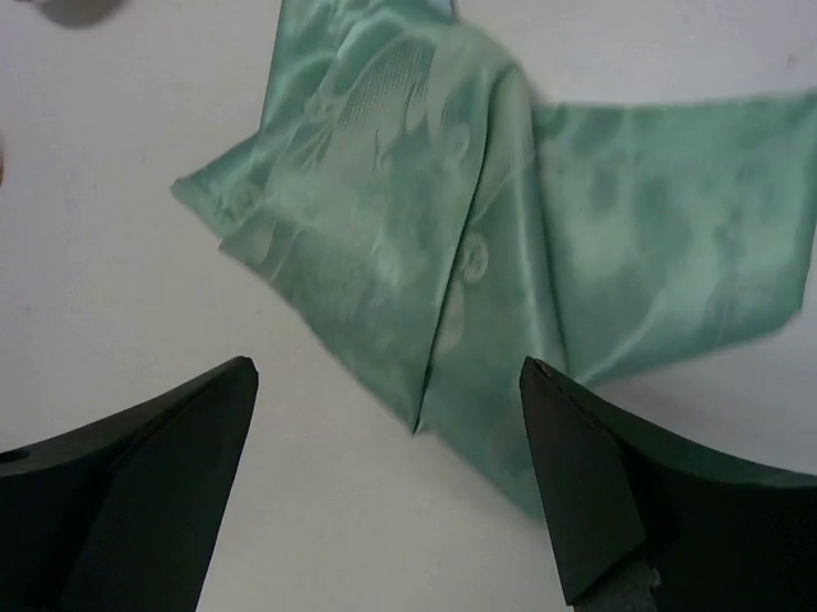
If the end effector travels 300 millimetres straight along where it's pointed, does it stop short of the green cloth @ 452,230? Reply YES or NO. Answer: NO
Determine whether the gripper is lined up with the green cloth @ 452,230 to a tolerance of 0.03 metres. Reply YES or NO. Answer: NO
